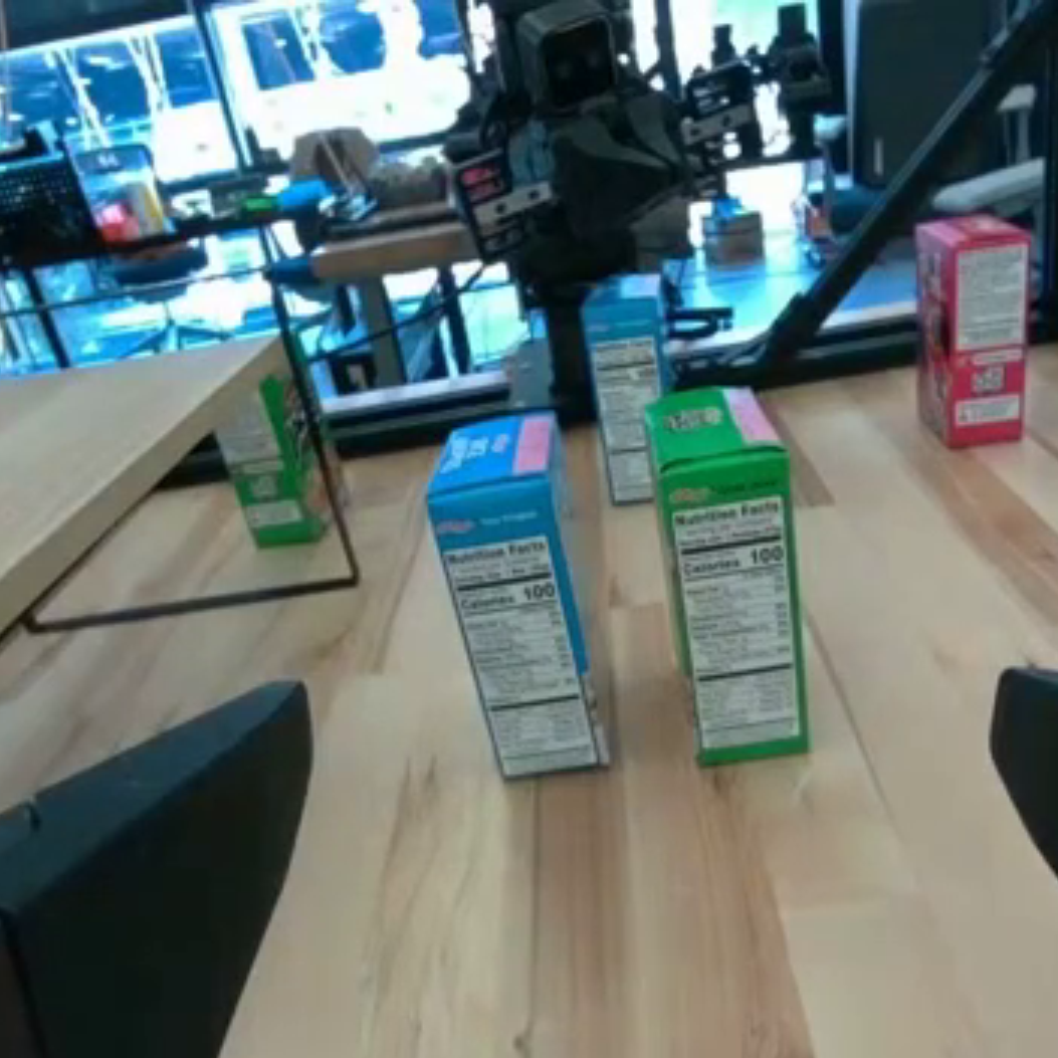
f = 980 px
- width of the green box at x=718, y=462? Roughly is fine.
- Approx. 4 cm
- Could you tell me how long the green box at x=718, y=462 is in the real world? Roughly is fine.
- Approx. 14 cm
- depth from camera for the green box at x=718, y=462
Roughly is fine.
- Approx. 32 cm
